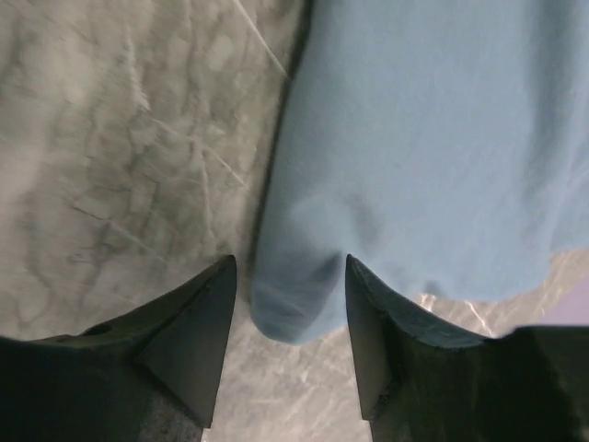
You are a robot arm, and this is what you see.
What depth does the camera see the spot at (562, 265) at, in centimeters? around 36.6 centimeters
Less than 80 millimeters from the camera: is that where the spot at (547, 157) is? no
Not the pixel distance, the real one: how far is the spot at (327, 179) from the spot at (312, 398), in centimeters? around 19.7 centimeters
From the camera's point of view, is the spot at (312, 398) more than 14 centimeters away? yes
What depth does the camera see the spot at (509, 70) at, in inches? around 6.3 inches
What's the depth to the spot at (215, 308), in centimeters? around 11.3 centimeters
